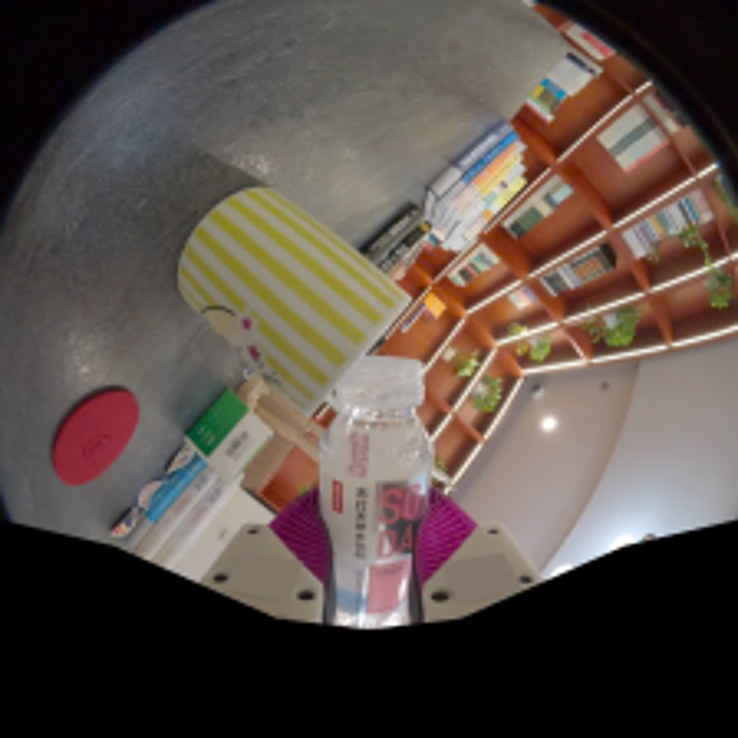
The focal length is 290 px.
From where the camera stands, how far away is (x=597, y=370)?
6.238ft

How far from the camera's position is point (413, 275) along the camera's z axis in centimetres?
263.9

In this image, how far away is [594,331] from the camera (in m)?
1.49

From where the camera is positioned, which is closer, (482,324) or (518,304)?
(518,304)

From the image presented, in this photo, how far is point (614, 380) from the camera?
165.7 centimetres

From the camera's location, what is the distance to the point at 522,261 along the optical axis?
1718 mm

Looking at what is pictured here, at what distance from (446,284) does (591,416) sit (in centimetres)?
182.6

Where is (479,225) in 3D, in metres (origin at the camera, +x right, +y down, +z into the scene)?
(0.206, -0.269, 0.472)

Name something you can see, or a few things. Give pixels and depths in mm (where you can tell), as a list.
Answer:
- grey tabletop [199, 133]
- clear plastic water bottle [377, 495]
- red round lid [93, 433]
- yellow-and-white striped cup [284, 291]: 100 mm
- green-and-white box [219, 423]: 285 mm

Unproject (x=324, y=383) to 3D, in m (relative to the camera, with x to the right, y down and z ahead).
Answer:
(-0.017, 0.006, 0.103)

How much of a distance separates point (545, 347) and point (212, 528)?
261.6 centimetres

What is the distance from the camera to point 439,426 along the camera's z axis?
238.9 centimetres

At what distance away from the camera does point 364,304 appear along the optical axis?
0.339 feet

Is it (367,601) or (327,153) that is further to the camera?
(327,153)

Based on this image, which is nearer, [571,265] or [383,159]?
[383,159]

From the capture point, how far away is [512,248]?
5.633 feet

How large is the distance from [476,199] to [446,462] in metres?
2.52

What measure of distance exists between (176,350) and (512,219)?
6.420ft
